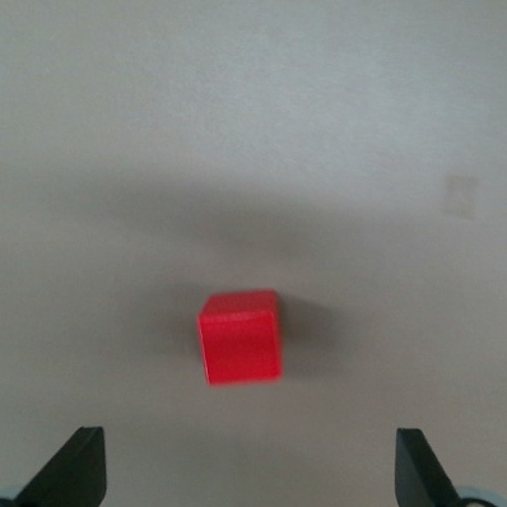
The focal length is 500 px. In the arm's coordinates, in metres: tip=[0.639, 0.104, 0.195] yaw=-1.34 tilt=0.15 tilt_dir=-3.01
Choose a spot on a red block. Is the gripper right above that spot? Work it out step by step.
Red block: at (241, 342)
Where the gripper would land: (272, 277)
Gap right in the image: about -0.019 m
Gap up in the image: about -0.026 m
Image right, in the arm's axes = (cos(yaw), sin(yaw)) = (cos(-1.34), sin(-1.34)) = (0.229, -0.973)
Image up, in the arm's axes = (-sin(yaw), cos(yaw)) = (0.973, 0.229)
Move = gap right * image right + gap up * image up = -0.019 * (0.229, -0.973) + (-0.026) * (0.973, 0.229) = (-0.030, 0.013) m
New position = tip + move = (0.639, 0.104) + (-0.030, 0.013) = (0.609, 0.117) m
Length of the move = sqrt((-0.030)^2 + 0.013^2) = 0.033 m
Lined up (within 0.02 m)? 0.033 >= 0.02, so no
